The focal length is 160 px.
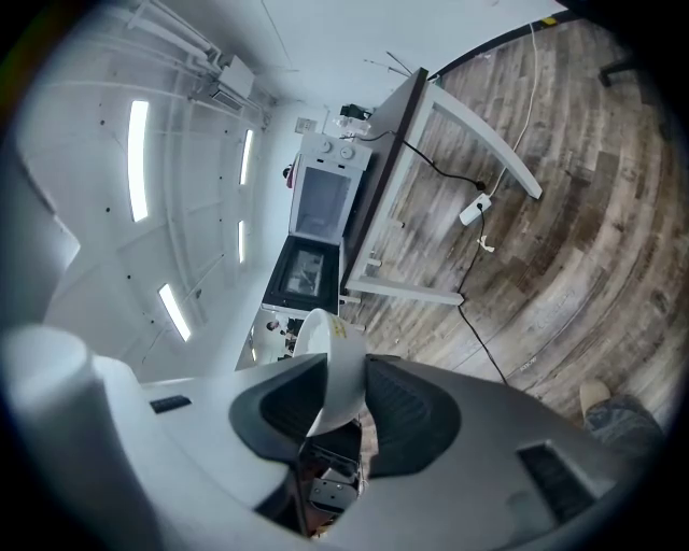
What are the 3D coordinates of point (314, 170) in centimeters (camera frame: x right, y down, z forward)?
(-12.0, -38.2, 53.8)

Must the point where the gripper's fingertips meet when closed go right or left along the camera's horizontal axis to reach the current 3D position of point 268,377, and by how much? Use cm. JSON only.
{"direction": "left", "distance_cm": 3.0}

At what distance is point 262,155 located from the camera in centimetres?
353.0

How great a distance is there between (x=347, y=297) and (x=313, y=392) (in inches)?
93.53

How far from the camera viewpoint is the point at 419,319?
1187 millimetres

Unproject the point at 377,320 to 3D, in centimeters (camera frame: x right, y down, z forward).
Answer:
(35.4, 54.9, 184.4)

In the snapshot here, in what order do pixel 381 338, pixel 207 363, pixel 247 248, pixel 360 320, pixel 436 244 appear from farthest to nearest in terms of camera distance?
pixel 247 248, pixel 207 363, pixel 360 320, pixel 381 338, pixel 436 244

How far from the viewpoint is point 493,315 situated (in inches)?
25.10

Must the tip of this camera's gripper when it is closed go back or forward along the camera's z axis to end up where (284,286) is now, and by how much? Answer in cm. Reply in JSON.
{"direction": "forward", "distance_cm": 40.2}

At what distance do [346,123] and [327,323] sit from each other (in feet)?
3.318

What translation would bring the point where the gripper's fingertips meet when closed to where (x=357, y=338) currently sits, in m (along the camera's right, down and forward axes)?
(0.015, -0.005, 0.007)

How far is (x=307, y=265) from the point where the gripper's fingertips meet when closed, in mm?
531

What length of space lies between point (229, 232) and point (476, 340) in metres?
5.163

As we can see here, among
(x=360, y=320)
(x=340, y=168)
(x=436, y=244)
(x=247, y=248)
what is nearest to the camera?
(x=340, y=168)

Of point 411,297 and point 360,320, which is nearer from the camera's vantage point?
point 411,297

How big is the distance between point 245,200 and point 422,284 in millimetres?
4975

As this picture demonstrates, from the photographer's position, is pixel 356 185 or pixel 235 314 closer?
pixel 356 185

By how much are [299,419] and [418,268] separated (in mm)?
1420

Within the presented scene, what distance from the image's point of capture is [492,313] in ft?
2.121

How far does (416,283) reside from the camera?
1.319 metres

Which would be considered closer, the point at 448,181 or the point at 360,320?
the point at 448,181

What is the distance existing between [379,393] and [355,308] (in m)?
2.549

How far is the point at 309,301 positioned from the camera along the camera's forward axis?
497 mm

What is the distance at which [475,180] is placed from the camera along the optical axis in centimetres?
82.8

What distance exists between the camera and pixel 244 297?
4.218 m

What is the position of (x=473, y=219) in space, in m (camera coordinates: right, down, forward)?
(0.781, -0.338, 0.833)

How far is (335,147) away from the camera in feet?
1.501
